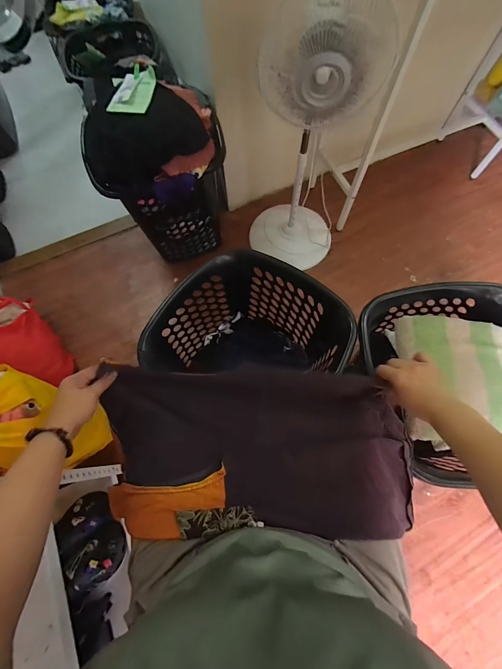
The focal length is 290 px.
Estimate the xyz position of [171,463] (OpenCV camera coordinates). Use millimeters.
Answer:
(-141, 227, 504)

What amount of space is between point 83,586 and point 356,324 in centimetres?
89.9

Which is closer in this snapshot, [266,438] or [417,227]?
[266,438]

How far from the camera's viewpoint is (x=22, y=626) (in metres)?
0.498

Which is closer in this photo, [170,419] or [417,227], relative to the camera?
[170,419]

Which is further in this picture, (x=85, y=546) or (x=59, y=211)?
(x=59, y=211)

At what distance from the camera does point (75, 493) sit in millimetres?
882

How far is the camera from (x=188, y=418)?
48.4cm

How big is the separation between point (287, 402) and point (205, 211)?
30.51 inches

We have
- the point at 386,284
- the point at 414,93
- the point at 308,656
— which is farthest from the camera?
the point at 414,93

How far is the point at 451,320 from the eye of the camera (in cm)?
59.2

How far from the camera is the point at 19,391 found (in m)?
0.683

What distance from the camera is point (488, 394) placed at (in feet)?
1.800

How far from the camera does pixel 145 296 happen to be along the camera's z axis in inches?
43.90

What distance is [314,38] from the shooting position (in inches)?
20.55

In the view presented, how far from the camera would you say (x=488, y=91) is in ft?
3.969

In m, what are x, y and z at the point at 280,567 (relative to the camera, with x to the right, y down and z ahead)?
(0.030, 0.235, 0.289)

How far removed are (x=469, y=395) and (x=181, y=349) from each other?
0.638 metres

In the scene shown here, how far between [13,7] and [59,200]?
873 millimetres

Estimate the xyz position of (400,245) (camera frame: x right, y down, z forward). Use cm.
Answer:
(62.0, -36.8, 119.0)

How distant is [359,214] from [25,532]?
4.462 ft

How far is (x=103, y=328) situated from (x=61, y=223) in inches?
26.81

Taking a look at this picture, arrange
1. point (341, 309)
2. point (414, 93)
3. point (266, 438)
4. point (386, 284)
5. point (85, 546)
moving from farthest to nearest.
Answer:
point (414, 93) → point (386, 284) → point (85, 546) → point (341, 309) → point (266, 438)
